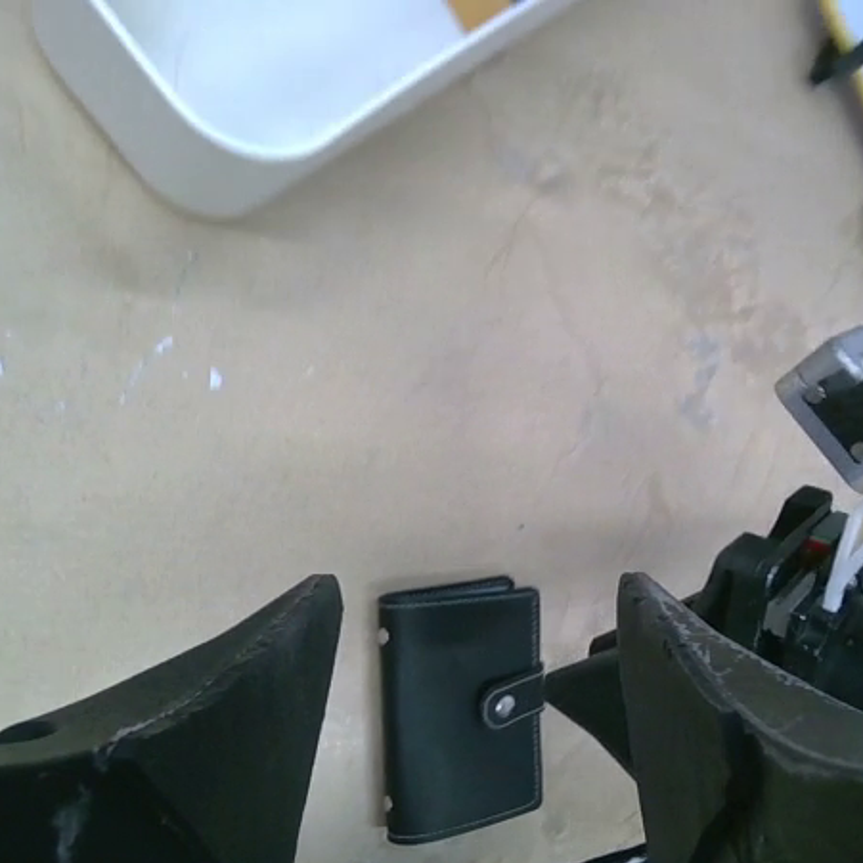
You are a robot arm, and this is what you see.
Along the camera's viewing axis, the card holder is 32.9 centimeters out.
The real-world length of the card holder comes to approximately 10.9 centimeters.
